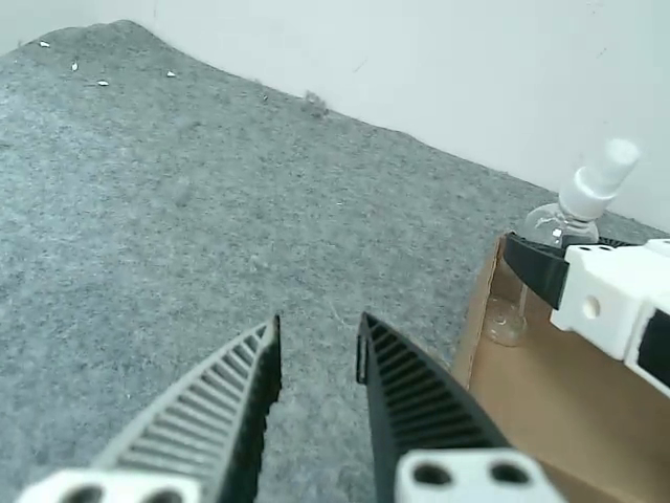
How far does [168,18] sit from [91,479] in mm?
580

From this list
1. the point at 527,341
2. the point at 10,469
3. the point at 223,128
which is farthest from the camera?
the point at 223,128

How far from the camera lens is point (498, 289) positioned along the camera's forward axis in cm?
31.5

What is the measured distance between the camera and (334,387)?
0.872 feet

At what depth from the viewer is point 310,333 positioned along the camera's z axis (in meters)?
0.290

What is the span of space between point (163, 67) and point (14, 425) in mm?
375

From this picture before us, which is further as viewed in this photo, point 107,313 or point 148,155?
point 148,155

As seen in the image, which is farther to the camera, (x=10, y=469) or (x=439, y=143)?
(x=439, y=143)

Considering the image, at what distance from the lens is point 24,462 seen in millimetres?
218

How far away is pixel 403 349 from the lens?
0.379 ft

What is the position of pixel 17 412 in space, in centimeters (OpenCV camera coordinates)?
(-15.7, 7.7, 23.3)

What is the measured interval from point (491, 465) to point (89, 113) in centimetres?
44.1

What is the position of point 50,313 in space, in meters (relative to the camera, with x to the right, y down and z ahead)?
(-0.160, 0.033, 0.269)

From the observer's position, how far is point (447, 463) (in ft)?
0.245

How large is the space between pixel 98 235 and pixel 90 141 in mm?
112

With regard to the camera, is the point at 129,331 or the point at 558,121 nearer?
the point at 129,331

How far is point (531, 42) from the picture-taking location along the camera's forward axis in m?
0.417

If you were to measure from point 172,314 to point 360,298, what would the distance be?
12.3 centimetres

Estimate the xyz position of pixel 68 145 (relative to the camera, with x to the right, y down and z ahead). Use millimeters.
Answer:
(-212, -89, 380)

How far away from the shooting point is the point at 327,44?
1.640 feet

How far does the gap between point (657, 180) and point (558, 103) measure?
0.119 m

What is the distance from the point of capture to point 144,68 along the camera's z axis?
476 millimetres

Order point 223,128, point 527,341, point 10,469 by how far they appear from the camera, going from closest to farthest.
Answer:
point 10,469, point 527,341, point 223,128
